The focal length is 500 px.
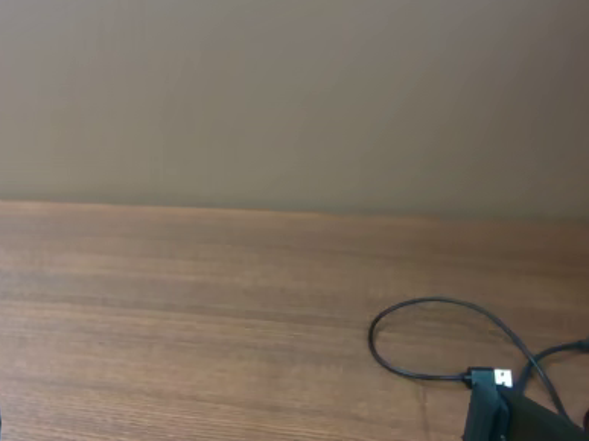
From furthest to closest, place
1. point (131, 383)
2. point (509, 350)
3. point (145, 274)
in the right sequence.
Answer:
point (145, 274) → point (509, 350) → point (131, 383)

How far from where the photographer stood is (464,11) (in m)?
0.538

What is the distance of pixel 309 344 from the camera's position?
0.398 m

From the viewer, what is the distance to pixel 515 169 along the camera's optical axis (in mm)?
613

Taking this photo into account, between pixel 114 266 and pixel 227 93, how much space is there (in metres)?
0.242

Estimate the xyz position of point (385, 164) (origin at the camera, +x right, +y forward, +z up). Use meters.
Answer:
(0.109, 0.615, 0.067)

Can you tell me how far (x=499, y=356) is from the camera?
0.396 metres

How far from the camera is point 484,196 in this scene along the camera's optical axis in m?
0.629

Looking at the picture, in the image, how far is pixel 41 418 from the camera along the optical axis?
1.027 ft

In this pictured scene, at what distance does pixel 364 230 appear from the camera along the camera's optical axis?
0.593m

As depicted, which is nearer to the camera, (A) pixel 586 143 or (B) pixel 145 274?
(B) pixel 145 274

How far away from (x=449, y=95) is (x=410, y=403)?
0.365 meters

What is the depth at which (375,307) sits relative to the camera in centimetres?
44.9

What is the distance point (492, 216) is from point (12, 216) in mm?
604

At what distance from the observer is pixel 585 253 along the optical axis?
55.8 cm

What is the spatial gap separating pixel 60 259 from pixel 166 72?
0.249m

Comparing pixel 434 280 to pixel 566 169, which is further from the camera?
pixel 566 169

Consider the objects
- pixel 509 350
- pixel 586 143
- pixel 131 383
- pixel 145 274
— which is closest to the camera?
pixel 131 383

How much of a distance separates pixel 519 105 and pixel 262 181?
306mm

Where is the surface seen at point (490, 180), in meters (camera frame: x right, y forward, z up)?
(0.233, 0.620, 0.048)

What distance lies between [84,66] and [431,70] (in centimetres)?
40.4

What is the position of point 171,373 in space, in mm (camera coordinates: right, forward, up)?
(-93, 360, -115)
